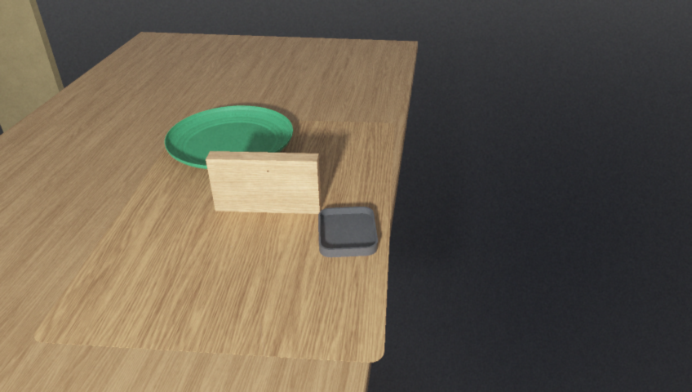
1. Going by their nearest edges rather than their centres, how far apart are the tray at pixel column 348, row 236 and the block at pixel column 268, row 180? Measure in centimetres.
about 0.9 cm
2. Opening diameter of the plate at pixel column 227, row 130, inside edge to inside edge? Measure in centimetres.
about 24.2 cm
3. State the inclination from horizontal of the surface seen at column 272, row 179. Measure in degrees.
about 90 degrees
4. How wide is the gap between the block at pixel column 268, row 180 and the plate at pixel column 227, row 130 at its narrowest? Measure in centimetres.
about 7.8 cm
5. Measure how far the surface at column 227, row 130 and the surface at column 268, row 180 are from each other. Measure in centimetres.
about 31.4 cm
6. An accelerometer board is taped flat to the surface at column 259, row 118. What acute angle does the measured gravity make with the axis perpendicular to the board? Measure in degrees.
about 21 degrees
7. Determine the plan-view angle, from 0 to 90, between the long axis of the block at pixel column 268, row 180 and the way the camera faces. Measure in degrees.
about 85 degrees
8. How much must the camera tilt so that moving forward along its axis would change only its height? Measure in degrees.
about 56 degrees
